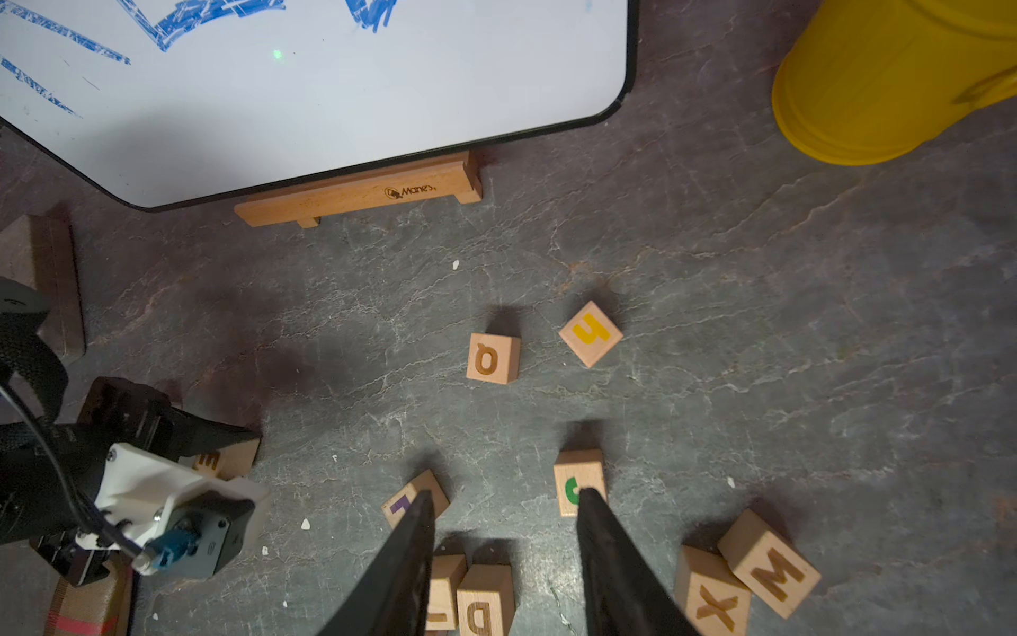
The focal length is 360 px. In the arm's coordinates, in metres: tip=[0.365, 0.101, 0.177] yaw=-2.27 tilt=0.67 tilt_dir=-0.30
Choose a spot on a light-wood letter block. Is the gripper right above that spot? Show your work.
Light-wood letter block: at (771, 568)
Spot straight below the gripper: (573, 423)
Gap right in the image ≈ 0.105 m
Gap up in the image ≈ -0.062 m
Image right, in the arm's axes = (cos(yaw), sin(yaw)) = (cos(-2.27), sin(-2.27)) = (-0.644, -0.765)
Image up, in the arm's axes = (-sin(yaw), cos(yaw)) = (0.765, -0.644)
Move = gap right * image right + gap up * image up = 0.105 * (-0.644, -0.765) + (-0.062) * (0.765, -0.644) = (-0.115, -0.040) m
New position = tip + move = (0.365, 0.101) + (-0.115, -0.040) = (0.250, 0.061) m
Length of the move = sqrt((-0.115)^2 + (-0.040)^2) = 0.122 m
Lined up (within 0.02 m)? 0.122 >= 0.02, so no
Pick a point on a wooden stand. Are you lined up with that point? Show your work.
Wooden stand: at (436, 177)
Spot straight below the gripper: (573, 423)
Gap right in the image ≈ -0.078 m
Gap up in the image ≈ 0.152 m
Image right, in the arm's axes = (cos(yaw), sin(yaw)) = (cos(-2.27), sin(-2.27)) = (-0.644, -0.765)
Image up, in the arm's axes = (-sin(yaw), cos(yaw)) = (0.765, -0.644)
Move = gap right * image right + gap up * image up = -0.078 * (-0.644, -0.765) + 0.152 * (0.765, -0.644) = (0.167, -0.038) m
New position = tip + move = (0.365, 0.101) + (0.167, -0.038) = (0.532, 0.063) m
Length of the move = sqrt(0.167^2 + (-0.038)^2) = 0.171 m
Lined up (within 0.02 m)? 0.171 >= 0.02, so no
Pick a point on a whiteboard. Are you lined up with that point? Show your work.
Whiteboard: at (188, 100)
Spot straight below the gripper: (573, 423)
Gap right in the image ≈ -0.221 m
Gap up in the image ≈ 0.192 m
Image right, in the arm's axes = (cos(yaw), sin(yaw)) = (cos(-2.27), sin(-2.27)) = (-0.644, -0.765)
Image up, in the arm's axes = (-sin(yaw), cos(yaw)) = (0.765, -0.644)
Move = gap right * image right + gap up * image up = -0.221 * (-0.644, -0.765) + 0.192 * (0.765, -0.644) = (0.289, 0.045) m
New position = tip + move = (0.365, 0.101) + (0.289, 0.045) = (0.654, 0.146) m
Length of the move = sqrt(0.289^2 + 0.045^2) = 0.292 m
Lined up (within 0.02 m)? 0.292 >= 0.02, so no
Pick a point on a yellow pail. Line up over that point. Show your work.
Yellow pail: at (891, 67)
Spot straight below the gripper: (573, 423)
Gap right in the image ≈ 0.153 m
Gap up in the image ≈ 0.161 m
Image right, in the arm's axes = (cos(yaw), sin(yaw)) = (cos(-2.27), sin(-2.27)) = (-0.644, -0.765)
Image up, in the arm's axes = (-sin(yaw), cos(yaw)) = (0.765, -0.644)
Move = gap right * image right + gap up * image up = 0.153 * (-0.644, -0.765) + 0.161 * (0.765, -0.644) = (0.025, -0.221) m
New position = tip + move = (0.365, 0.101) + (0.025, -0.221) = (0.390, -0.120) m
Length of the move = sqrt(0.025^2 + (-0.221)^2) = 0.222 m
Lined up before moving (within 0.02 m)? 0.222 >= 0.02, so no
